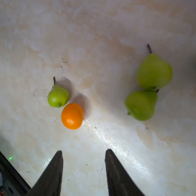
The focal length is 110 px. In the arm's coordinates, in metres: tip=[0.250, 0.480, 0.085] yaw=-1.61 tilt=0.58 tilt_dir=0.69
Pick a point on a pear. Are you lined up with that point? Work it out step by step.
Pear: at (58, 96)
Spot straight below the gripper: (102, 129)
Gap right in the image ≈ -0.054 m
Gap up in the image ≈ 0.044 m
Image right, in the arm's axes = (cos(yaw), sin(yaw)) = (cos(-1.61), sin(-1.61)) = (-0.039, -0.999)
Image up, in the arm's axes = (-sin(yaw), cos(yaw)) = (0.999, -0.039)
Move = gap right * image right + gap up * image up = -0.054 * (-0.039, -0.999) + 0.044 * (0.999, -0.039) = (0.046, 0.052) m
Goal = tip + move = (0.250, 0.480) + (0.046, 0.052) = (0.296, 0.532) m
Distance to move = sqrt(0.046^2 + 0.052^2) = 0.069 m
Lined up (within 0.02 m)? 0.069 >= 0.02, so no
